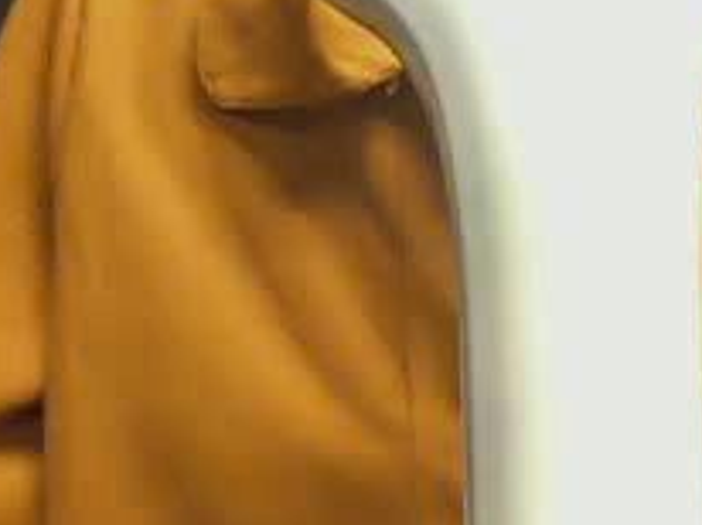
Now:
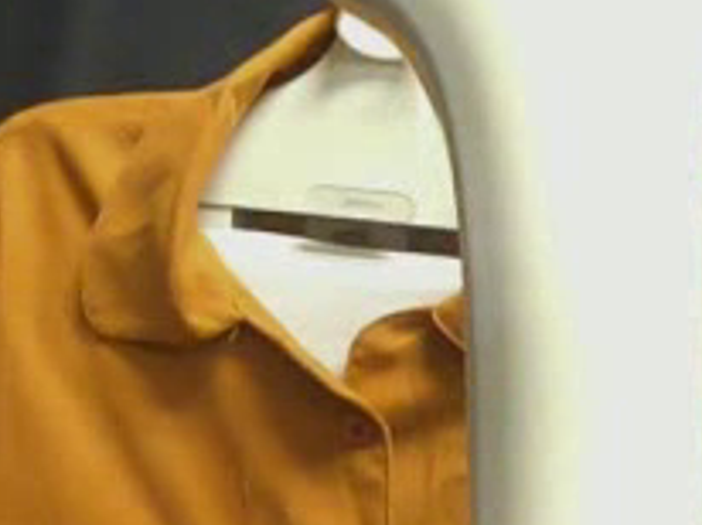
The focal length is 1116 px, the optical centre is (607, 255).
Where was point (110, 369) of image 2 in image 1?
[229, 159]
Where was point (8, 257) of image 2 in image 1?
[101, 23]
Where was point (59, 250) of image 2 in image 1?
[167, 11]
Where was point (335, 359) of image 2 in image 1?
hidden
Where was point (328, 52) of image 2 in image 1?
out of view
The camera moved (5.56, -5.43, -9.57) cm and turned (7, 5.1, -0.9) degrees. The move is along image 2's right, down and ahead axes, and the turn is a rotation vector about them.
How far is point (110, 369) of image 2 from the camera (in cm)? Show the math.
Match in image 1: (229, 159)
Lens distortion: too large to triangulate
Estimated depth ≈ 44.5 cm
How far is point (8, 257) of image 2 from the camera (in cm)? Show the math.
Match in image 1: (101, 23)
Lens distortion: too large to triangulate
Estimated depth ≈ 44.8 cm
